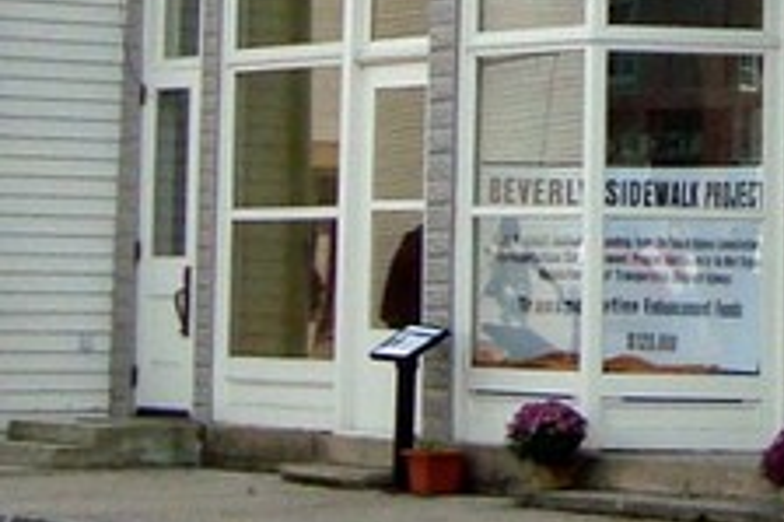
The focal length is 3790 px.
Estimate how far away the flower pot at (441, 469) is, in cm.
2240.6
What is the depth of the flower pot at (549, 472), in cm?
2160.9
